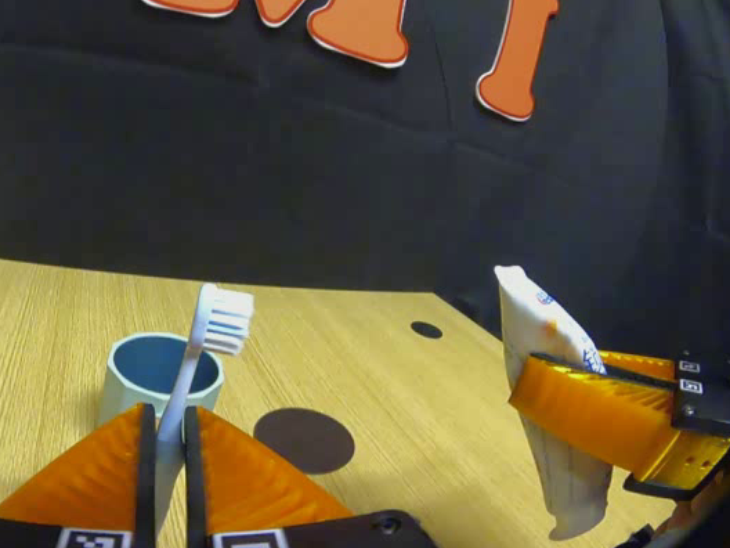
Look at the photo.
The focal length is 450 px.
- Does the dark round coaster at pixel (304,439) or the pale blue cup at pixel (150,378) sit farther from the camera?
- the dark round coaster
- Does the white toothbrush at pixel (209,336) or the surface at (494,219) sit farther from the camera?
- the surface at (494,219)
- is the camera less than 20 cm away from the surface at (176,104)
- no
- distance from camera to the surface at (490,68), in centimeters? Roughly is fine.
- about 67 cm
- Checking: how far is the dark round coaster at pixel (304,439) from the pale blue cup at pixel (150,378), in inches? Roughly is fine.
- about 6 in
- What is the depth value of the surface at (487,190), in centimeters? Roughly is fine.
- about 83 cm
